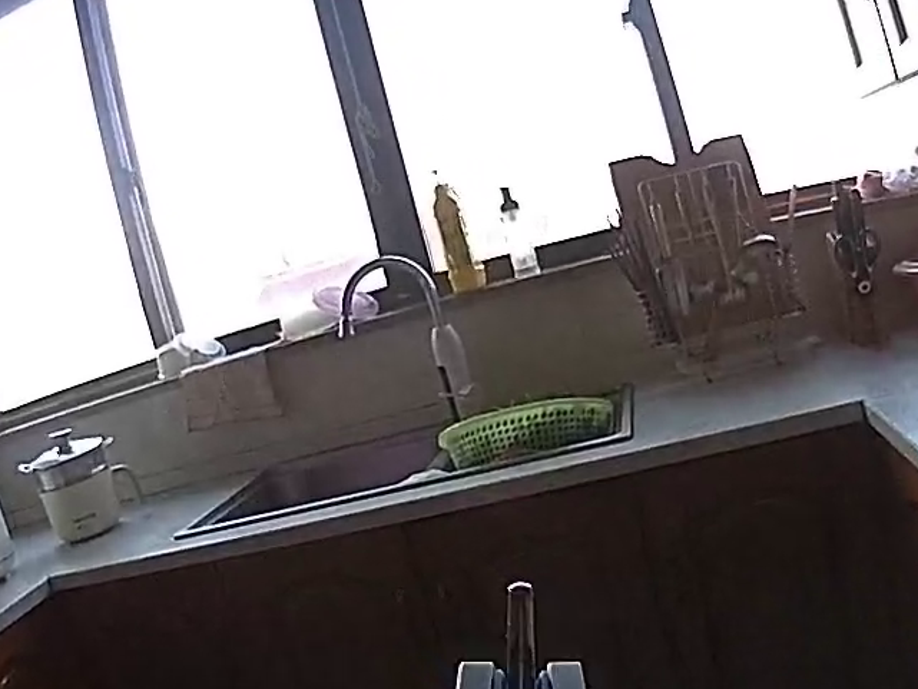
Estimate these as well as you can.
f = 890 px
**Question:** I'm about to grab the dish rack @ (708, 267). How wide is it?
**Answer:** around 30.4 centimeters

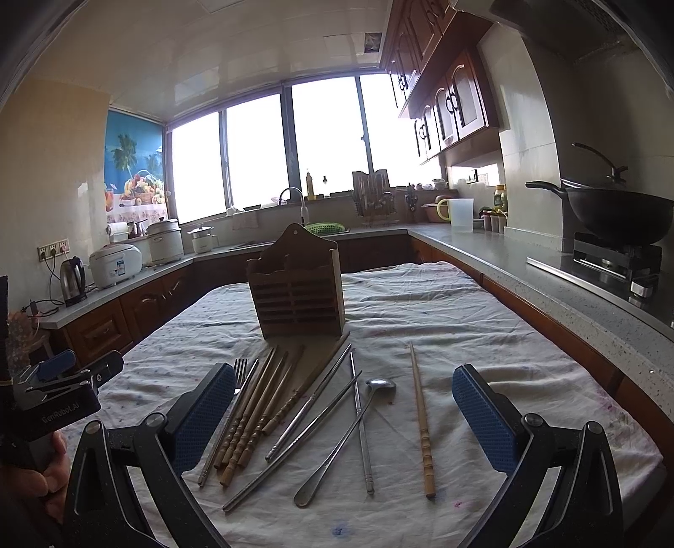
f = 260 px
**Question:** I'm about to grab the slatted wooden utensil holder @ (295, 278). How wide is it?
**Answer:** around 15.2 centimeters

